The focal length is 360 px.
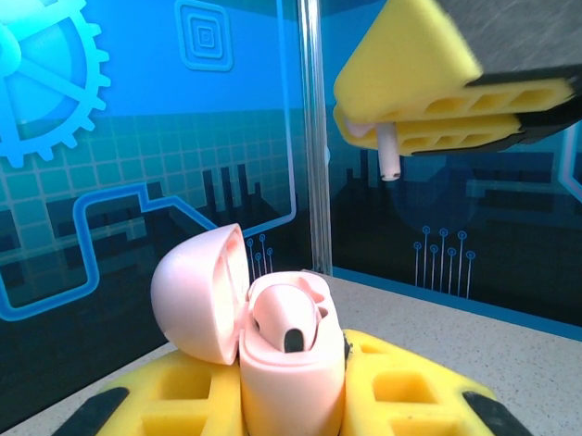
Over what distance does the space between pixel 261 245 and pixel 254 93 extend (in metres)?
0.329

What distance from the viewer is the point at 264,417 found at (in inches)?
2.41

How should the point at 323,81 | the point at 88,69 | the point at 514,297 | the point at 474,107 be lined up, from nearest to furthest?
1. the point at 474,107
2. the point at 88,69
3. the point at 514,297
4. the point at 323,81

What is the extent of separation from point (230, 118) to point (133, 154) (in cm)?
21.2

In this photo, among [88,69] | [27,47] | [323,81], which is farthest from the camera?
[323,81]

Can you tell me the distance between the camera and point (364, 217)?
867mm

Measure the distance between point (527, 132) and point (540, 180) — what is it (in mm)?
598

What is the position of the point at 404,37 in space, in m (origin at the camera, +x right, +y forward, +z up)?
(0.030, 0.095, 0.048)

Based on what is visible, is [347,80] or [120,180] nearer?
[347,80]

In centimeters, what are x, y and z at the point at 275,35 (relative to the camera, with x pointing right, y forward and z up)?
(-3.3, 77.7, 39.5)

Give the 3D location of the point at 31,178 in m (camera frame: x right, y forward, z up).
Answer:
(-0.349, 0.479, 0.054)

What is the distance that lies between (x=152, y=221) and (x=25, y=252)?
186 millimetres

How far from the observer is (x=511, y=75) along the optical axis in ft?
0.287

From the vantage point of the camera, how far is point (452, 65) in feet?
0.292

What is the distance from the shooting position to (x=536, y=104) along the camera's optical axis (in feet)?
0.337

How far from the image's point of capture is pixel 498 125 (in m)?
0.122

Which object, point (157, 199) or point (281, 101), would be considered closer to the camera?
point (157, 199)

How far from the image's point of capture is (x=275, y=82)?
793mm

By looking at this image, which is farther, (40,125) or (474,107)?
(40,125)

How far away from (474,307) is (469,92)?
73.4cm

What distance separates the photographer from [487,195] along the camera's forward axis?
0.675 metres

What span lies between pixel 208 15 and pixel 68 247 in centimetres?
46.6

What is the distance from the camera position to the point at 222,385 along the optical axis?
0.062m
